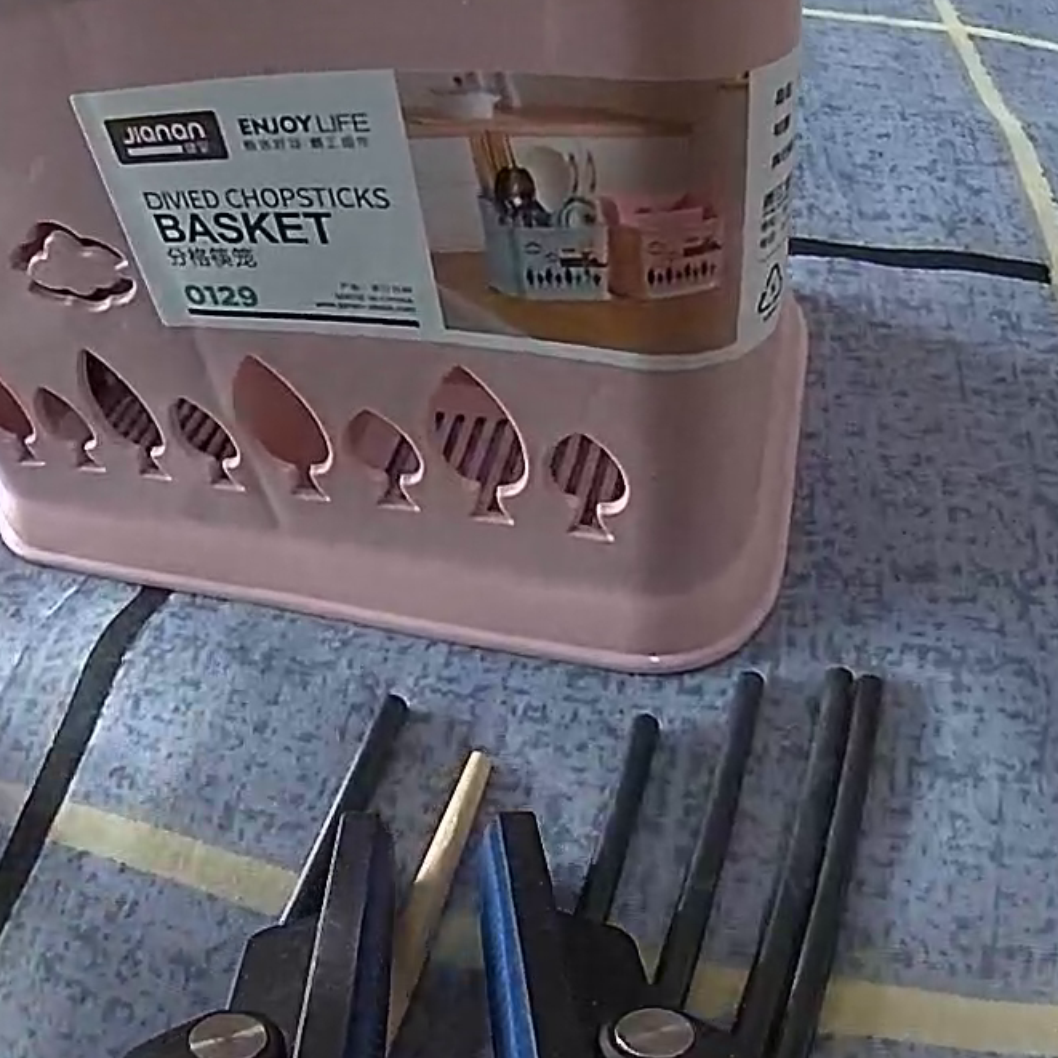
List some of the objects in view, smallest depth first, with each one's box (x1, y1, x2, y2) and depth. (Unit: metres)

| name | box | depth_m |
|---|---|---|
| black chopstick | [655, 669, 765, 1008] | 0.115 |
| black chopstick | [280, 693, 410, 924] | 0.136 |

